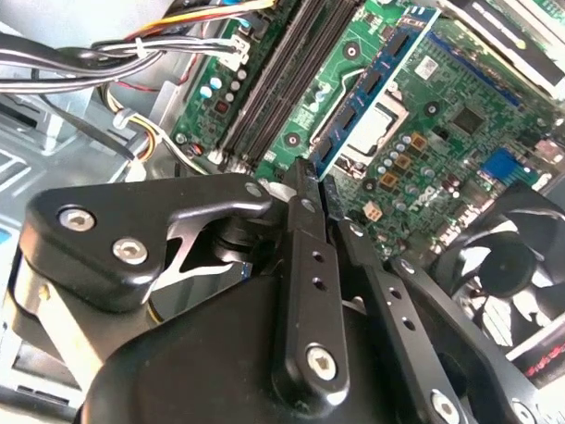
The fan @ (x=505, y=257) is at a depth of 22.8 centimeters.
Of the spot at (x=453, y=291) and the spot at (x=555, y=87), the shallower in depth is the spot at (x=555, y=87).
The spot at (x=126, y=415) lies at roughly 5.1 centimeters from the camera.
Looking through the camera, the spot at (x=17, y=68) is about 18.2 centimeters away.
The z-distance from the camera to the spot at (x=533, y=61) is 18.8 centimeters.
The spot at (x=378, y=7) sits 23.5 centimeters from the camera.
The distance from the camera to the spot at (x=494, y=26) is 17.8 centimeters.
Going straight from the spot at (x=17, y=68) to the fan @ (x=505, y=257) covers 29.5 centimeters.
